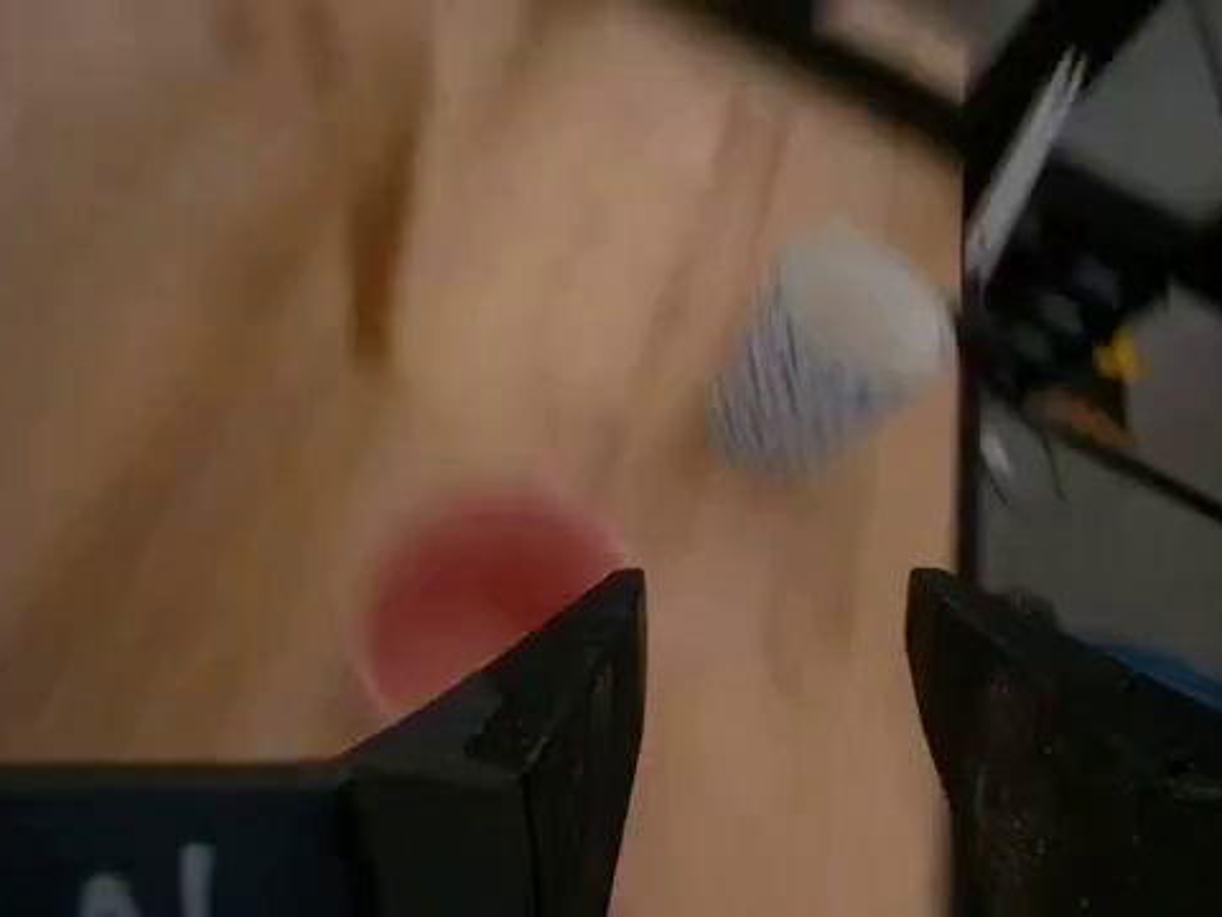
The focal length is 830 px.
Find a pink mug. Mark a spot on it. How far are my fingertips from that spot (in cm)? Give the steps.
Where the fingertips would meet: at (786, 610), depth ≈ 11.0 cm
Pink mug: at (474, 587), depth ≈ 27.2 cm
Ahead = object depth − fingertip depth = 27.2 − 11.0 = 16.2 cm
Right of the fingertips ≈ -8.8 cm
Down from the fingertips ≈ 2.1 cm
Straight-line distance = √(ahead² + right² + down²) = √(16.2² + (-8.8)² + 2.1²) = 18.6 cm
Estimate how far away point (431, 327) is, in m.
0.393
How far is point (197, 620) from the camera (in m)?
0.295
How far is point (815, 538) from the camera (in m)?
0.433
